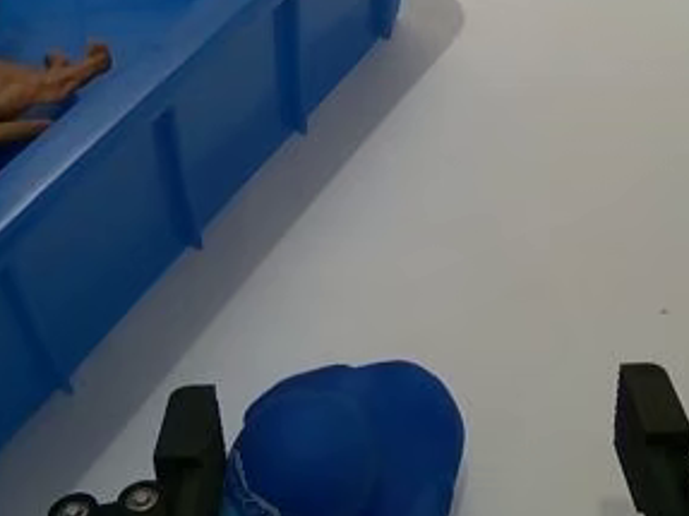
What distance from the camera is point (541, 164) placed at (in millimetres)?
265

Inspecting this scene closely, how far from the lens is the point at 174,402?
177 mm

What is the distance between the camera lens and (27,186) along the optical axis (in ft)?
0.551

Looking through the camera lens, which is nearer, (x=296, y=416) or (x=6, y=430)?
(x=296, y=416)

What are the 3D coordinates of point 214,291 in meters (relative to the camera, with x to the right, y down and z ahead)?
(-0.032, 0.008, 0.240)

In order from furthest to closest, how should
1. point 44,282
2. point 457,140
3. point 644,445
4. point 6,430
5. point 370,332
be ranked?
point 457,140 > point 370,332 > point 6,430 > point 44,282 > point 644,445

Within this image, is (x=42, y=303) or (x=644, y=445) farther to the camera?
(x=42, y=303)

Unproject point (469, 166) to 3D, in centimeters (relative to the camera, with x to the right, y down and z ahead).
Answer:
(3.5, -2.6, 26.4)

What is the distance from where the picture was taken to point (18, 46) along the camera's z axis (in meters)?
0.281

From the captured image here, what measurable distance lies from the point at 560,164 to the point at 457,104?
0.118 feet

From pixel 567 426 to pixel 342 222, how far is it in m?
0.078

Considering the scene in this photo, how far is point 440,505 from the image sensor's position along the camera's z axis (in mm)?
183

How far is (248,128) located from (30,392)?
0.081 metres

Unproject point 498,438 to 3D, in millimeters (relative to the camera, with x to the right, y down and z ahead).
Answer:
(35, 41, 219)

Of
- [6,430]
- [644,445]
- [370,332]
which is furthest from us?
[370,332]

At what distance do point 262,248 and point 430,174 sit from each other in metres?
0.052

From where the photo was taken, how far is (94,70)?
0.824 ft

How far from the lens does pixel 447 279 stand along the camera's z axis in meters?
0.243

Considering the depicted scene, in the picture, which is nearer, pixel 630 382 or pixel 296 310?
pixel 630 382

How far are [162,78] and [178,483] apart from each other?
0.250 feet

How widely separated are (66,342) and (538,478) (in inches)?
4.29

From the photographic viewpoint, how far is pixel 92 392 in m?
0.223

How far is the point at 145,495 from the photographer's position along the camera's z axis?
0.499 ft
